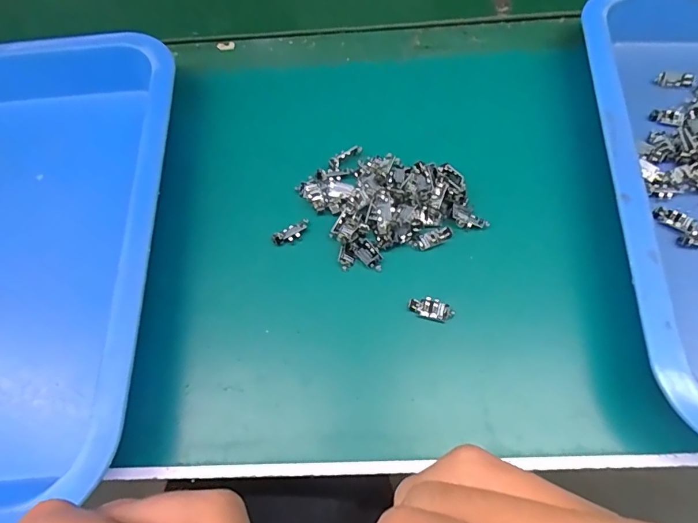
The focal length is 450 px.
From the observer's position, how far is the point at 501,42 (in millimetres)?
387

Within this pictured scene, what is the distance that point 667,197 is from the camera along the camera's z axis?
29.5 cm

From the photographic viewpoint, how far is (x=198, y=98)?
345 millimetres

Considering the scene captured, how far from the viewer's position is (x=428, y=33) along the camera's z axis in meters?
0.39

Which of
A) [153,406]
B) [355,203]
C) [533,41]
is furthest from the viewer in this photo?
[533,41]

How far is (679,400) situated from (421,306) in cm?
13.3

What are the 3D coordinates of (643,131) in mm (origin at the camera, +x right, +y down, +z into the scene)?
(210, -93, 324)

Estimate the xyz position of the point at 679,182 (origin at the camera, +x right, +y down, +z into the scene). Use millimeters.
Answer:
(217, -52, 298)

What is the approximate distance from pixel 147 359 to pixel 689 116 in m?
0.40

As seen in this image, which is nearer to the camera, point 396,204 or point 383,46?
point 396,204

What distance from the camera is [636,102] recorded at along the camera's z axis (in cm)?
33.6

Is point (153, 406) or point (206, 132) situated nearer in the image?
point (153, 406)

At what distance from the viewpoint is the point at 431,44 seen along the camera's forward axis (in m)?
0.39

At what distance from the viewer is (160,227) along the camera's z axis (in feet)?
0.93

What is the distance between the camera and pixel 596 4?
0.34m

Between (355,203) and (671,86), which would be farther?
(671,86)

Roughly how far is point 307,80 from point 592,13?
0.22 metres

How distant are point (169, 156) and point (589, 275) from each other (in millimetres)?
289

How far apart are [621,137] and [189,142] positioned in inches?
11.33

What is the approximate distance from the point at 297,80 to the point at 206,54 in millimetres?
88

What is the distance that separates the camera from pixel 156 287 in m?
0.27

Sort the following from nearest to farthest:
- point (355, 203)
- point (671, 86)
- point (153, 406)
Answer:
point (153, 406) → point (355, 203) → point (671, 86)

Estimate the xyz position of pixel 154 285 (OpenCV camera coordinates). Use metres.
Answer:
(-0.115, 0.014, 0.270)
